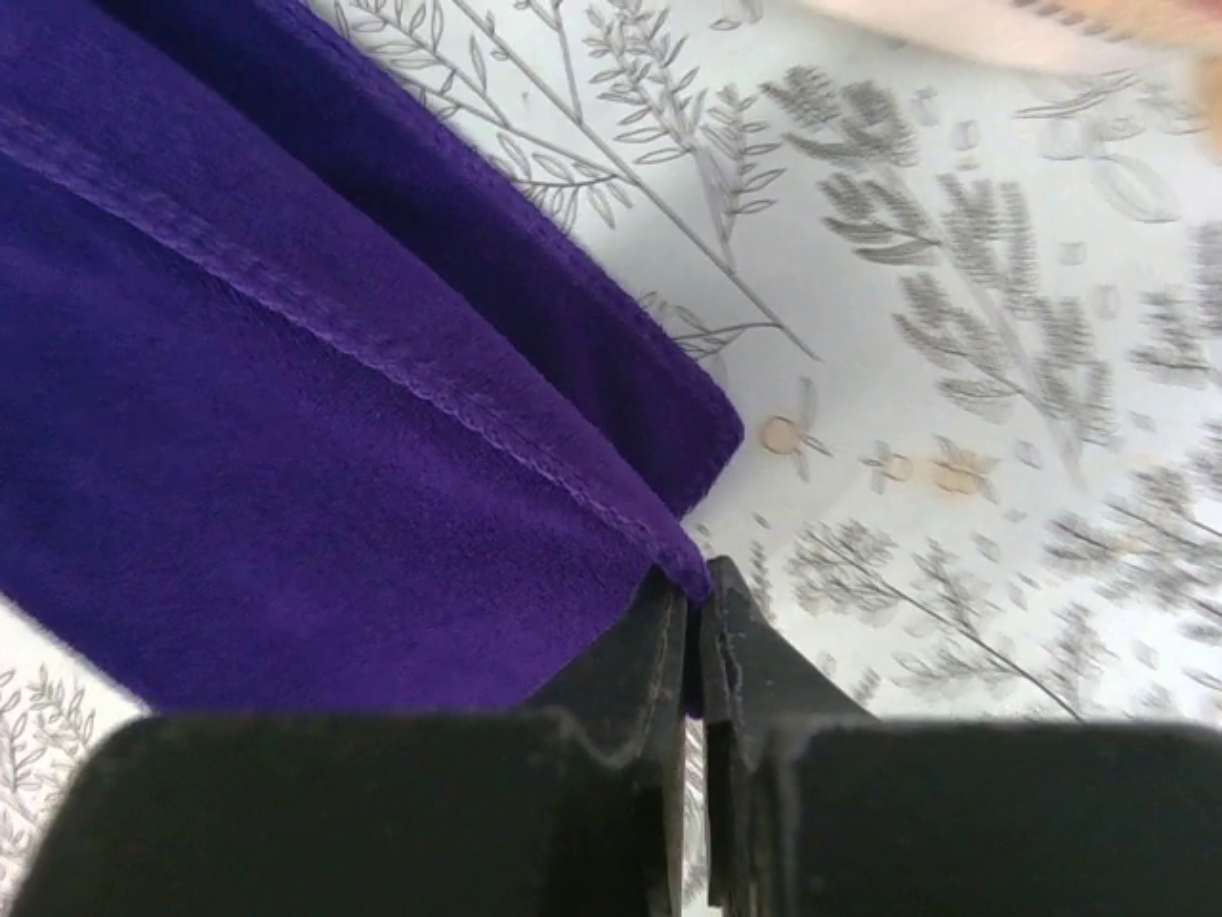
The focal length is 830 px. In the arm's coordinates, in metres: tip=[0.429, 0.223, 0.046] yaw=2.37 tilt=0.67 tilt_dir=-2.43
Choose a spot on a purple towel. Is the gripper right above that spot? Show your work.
Purple towel: at (302, 430)
Where the gripper would land: (686, 511)
Offset right in the picture ≈ -0.081 m
Offset up in the picture ≈ 0.019 m
Picture right, in the arm's axes = (cos(yaw), sin(yaw)) = (cos(2.37), sin(2.37)) = (-0.717, 0.697)
Picture up, in the arm's axes = (-sin(yaw), cos(yaw)) = (-0.697, -0.717)
Move = offset right × picture right + offset up × picture up = -0.081 × (-0.717, 0.697) + 0.019 × (-0.697, -0.717) = (0.045, -0.070) m
New position = tip + move = (0.429, 0.223) + (0.045, -0.070) = (0.474, 0.153) m
Length of the move = √(0.045² + (-0.070)²) = 0.083 m
Lined up (within 0.02 m)? 0.083 ≥ 0.02, so no
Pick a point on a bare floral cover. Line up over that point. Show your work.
Bare floral cover: at (1083, 310)
Where the gripper would land: (686, 511)
Offset right in the picture ≈ 0.087 m
Offset up in the picture ≈ 0.044 m
Picture right, in the arm's axes = (cos(yaw), sin(yaw)) = (cos(2.37), sin(2.37)) = (-0.717, 0.697)
Picture up, in the arm's axes = (-sin(yaw), cos(yaw)) = (-0.697, -0.717)
Move = offset right × picture right + offset up × picture up = 0.087 × (-0.717, 0.697) + 0.044 × (-0.697, -0.717) = (-0.093, 0.029) m
New position = tip + move = (0.429, 0.223) + (-0.093, 0.029) = (0.336, 0.252) m
Length of the move = √((-0.093)² + 0.029²) = 0.097 m
Lined up to begin with (within 0.02 m)? 0.097 ≥ 0.02, so no
